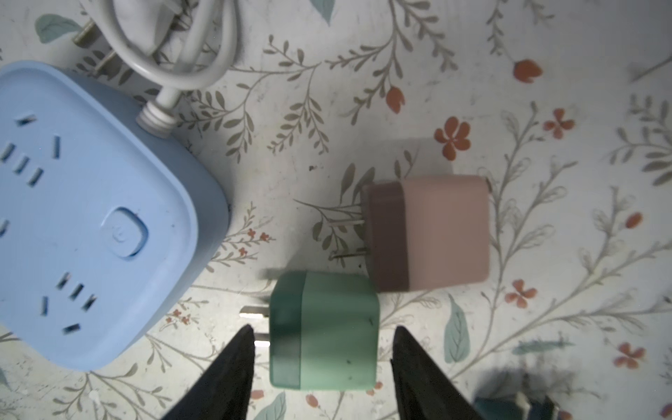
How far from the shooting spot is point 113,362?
0.133m

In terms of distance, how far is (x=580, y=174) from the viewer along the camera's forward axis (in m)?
0.107

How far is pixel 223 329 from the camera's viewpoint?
0.415ft

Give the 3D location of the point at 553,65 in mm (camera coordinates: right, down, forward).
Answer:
(99, -56, 102)

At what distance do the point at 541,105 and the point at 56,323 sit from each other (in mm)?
224

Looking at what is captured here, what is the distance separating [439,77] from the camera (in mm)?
105

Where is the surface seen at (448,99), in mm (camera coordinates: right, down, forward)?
(56, -44, 106)

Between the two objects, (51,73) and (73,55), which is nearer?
(51,73)

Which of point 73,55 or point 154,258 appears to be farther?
point 73,55

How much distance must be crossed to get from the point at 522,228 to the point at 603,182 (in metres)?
0.039

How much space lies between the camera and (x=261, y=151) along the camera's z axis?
4.44 inches

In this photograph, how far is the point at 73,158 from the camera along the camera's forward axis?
0.087 metres

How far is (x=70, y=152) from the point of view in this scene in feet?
0.284

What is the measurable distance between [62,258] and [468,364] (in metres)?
0.189

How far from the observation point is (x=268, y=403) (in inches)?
5.17

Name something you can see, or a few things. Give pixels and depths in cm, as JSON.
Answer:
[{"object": "pale blue socket hub", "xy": [91, 218], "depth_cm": 8.9}, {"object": "green plug", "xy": [324, 338], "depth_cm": 9.5}, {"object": "pink plug", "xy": [429, 233], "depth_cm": 8.7}]

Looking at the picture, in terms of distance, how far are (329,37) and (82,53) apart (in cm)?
11.7
